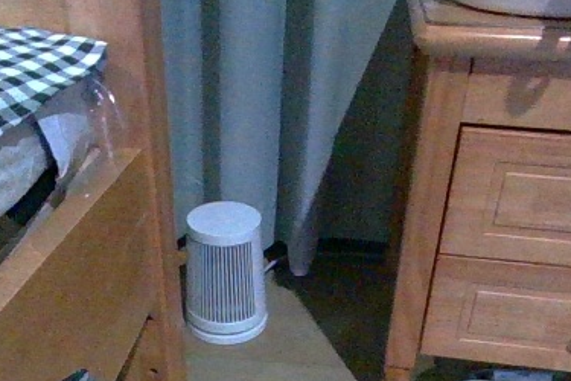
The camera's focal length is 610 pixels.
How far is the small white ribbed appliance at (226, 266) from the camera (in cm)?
93.6
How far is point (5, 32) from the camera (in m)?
0.42
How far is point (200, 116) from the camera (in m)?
0.91
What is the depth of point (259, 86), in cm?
88.0
